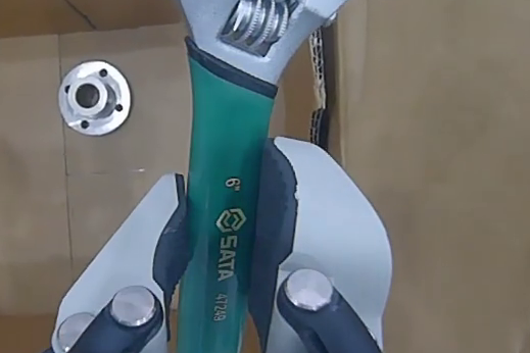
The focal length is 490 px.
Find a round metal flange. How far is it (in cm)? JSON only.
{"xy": [93, 94], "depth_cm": 37.2}
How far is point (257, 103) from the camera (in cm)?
10.8
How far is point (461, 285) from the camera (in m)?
0.174
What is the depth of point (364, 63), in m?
0.204
